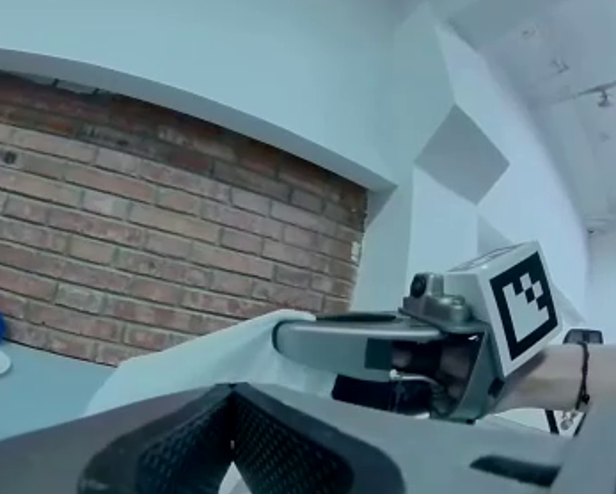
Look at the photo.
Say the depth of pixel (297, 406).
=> It's 91 millimeters away.
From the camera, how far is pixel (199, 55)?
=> Looks like 537 millimeters.
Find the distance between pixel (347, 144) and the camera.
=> Somewhere near 760 millimeters.
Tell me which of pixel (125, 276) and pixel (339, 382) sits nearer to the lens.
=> Pixel (339, 382).
